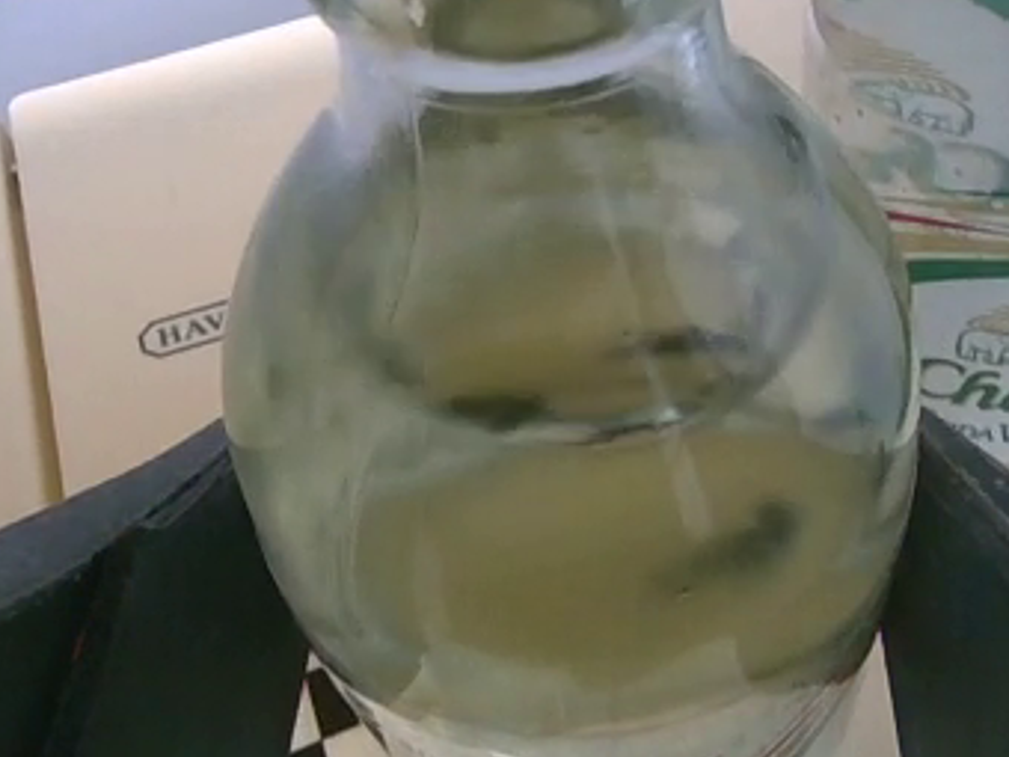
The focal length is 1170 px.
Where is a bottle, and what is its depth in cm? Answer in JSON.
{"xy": [571, 443], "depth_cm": 8.7}
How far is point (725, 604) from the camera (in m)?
0.095
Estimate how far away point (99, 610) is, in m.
0.081
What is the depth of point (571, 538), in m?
0.090
